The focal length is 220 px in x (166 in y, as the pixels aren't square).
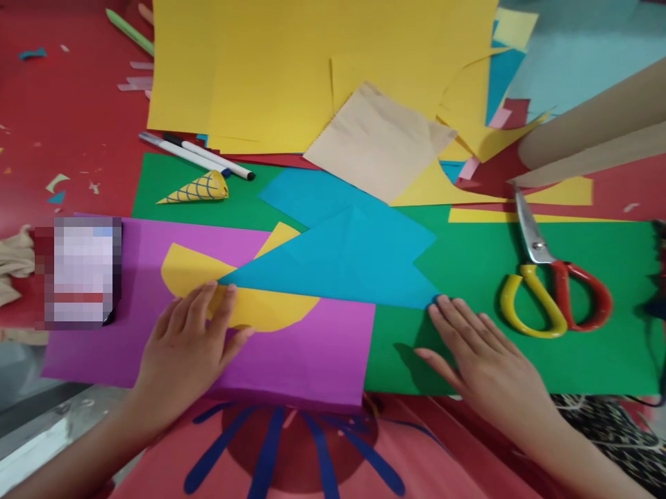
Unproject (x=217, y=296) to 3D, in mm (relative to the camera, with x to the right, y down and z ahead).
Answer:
(-132, 71, 229)

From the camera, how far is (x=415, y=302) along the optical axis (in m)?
0.27

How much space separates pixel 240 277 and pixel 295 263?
0.07 meters

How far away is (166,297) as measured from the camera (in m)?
0.23

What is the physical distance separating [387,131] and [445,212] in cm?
13.8

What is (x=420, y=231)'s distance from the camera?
0.28m

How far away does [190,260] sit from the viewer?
23.7cm

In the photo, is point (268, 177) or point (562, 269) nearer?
point (268, 177)

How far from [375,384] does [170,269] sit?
299 mm

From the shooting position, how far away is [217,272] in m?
0.24

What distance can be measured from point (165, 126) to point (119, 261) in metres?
0.22

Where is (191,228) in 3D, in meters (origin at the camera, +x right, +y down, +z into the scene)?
(-0.172, -0.033, 0.240)

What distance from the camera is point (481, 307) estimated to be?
0.29 meters

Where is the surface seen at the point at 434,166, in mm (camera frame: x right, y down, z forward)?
(112, -124, 270)

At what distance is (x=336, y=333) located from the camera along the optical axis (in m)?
0.26

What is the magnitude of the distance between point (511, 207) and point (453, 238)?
0.09 m

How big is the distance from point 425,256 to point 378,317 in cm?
11.0

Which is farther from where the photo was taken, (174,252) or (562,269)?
(562,269)

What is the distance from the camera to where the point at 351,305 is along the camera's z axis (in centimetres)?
26.2

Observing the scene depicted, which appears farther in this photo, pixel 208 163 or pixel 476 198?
pixel 476 198

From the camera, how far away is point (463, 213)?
286mm
